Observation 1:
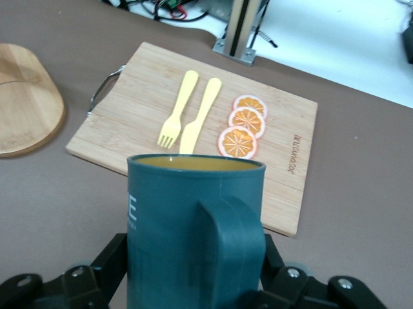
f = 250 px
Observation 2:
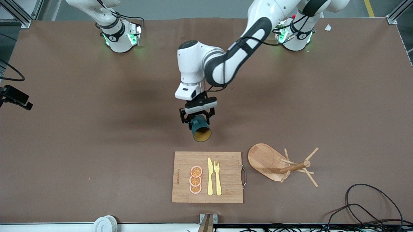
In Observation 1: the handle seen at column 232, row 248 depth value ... 9 cm
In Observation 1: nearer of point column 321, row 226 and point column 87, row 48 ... Point column 321, row 226
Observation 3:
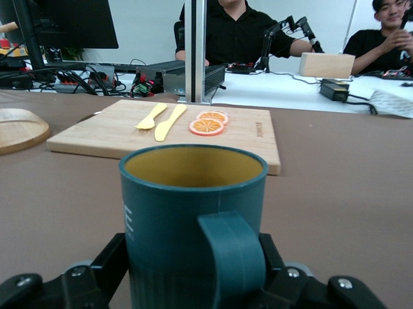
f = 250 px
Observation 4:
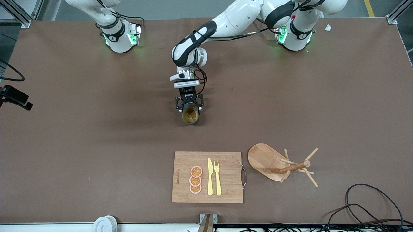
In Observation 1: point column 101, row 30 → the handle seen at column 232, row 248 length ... 51 cm
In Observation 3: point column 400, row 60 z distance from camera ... 133 cm
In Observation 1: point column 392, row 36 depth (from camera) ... 61 cm
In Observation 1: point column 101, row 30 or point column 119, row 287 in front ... Point column 119, row 287
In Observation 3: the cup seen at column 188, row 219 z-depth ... 10 cm
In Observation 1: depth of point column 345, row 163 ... 40 cm
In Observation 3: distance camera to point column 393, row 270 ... 20 cm
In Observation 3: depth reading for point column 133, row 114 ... 47 cm
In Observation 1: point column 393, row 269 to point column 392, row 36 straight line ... 56 cm
